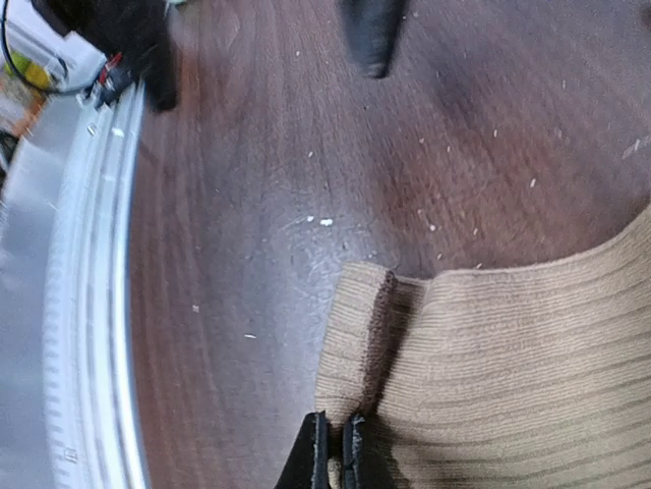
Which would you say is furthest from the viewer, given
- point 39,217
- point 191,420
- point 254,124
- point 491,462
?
point 39,217

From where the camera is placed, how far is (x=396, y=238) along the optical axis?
111 mm

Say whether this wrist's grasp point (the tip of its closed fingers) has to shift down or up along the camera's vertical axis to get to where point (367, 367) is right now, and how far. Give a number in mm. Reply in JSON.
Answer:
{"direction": "up", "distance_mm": 20}

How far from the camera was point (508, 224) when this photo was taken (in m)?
0.10

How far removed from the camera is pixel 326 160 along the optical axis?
0.13 metres

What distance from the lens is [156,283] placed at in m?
0.16

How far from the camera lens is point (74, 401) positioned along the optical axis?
16.8 cm

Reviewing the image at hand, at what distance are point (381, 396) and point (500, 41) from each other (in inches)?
5.57

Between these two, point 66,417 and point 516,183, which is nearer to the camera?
point 516,183

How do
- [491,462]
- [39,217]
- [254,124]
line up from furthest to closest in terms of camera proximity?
[39,217] > [254,124] > [491,462]

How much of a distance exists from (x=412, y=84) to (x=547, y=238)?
0.08 meters

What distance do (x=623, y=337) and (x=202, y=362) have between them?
15.0cm

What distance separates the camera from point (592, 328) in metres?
0.07

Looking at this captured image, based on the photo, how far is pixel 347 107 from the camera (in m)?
0.14

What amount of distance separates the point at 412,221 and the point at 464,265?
23 mm

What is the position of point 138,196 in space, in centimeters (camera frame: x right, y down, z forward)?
(-12.0, -2.9, 19.2)

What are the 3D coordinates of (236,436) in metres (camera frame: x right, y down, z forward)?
(-0.036, 0.074, 0.115)

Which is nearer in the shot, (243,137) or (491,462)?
(491,462)

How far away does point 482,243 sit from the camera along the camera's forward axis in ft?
0.32

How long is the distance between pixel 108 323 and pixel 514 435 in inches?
8.10

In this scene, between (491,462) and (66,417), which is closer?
(491,462)

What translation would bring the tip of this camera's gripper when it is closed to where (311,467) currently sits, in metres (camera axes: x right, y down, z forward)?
(-0.006, -0.005, -0.027)

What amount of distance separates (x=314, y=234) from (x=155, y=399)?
0.11 m

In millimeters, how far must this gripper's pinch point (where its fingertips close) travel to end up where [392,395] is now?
19

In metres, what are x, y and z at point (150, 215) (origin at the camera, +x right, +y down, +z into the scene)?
(-0.104, -0.015, 0.180)

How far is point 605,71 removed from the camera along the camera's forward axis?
0.297 ft

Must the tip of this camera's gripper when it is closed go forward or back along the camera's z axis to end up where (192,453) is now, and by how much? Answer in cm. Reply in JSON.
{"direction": "forward", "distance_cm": 2.9}
